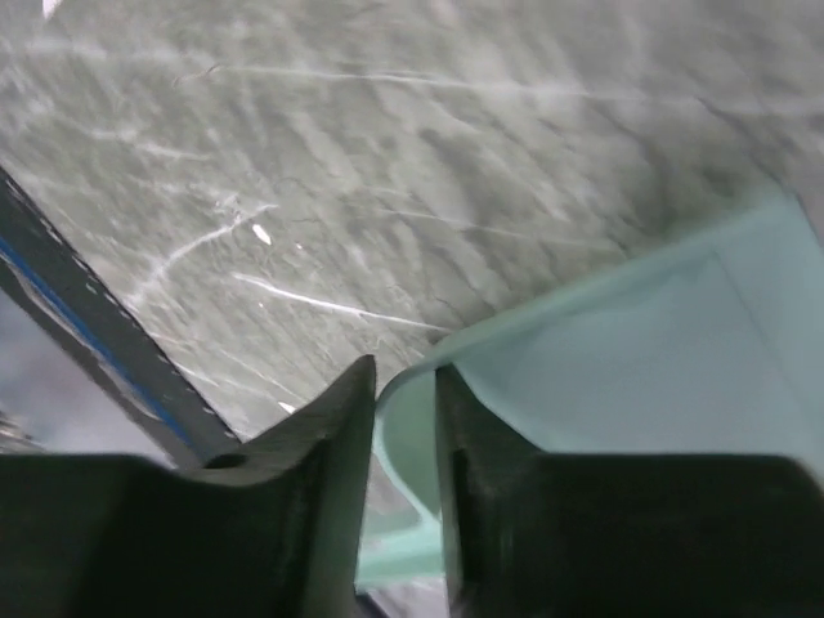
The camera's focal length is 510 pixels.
Distance from the fingertips to the dustpan @ <685, 350>: 2.9 inches.
